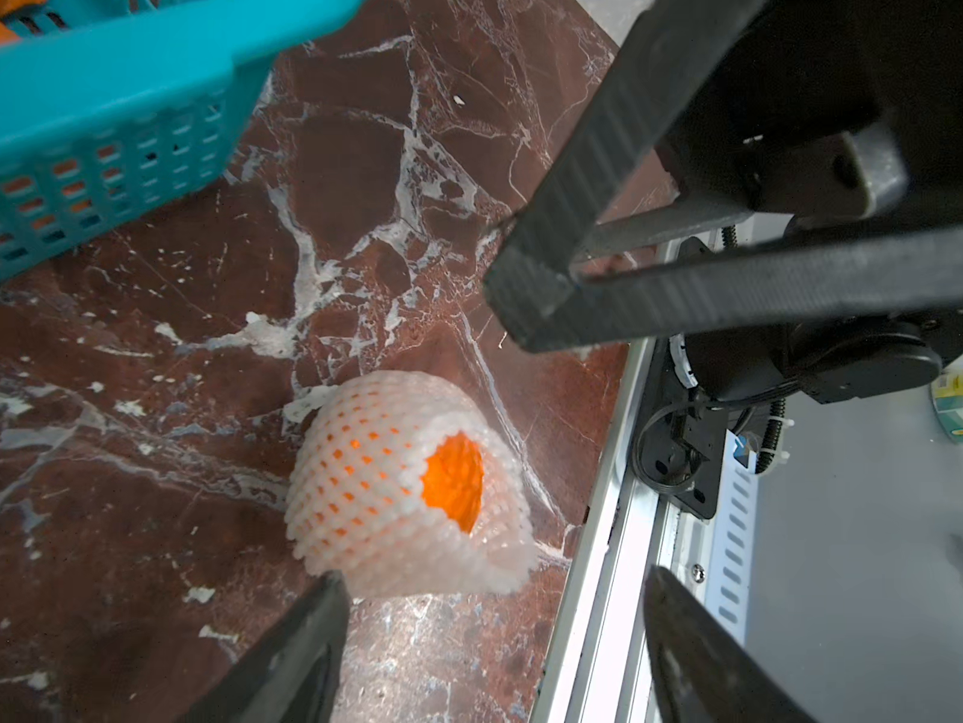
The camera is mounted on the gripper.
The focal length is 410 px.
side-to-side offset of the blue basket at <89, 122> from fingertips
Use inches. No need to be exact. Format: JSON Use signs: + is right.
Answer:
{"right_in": -3}
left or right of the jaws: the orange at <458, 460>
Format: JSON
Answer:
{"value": "left"}
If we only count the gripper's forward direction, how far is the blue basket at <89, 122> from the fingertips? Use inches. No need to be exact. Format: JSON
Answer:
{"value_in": 1}
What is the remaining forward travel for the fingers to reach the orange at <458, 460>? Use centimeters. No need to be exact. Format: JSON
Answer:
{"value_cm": 3}
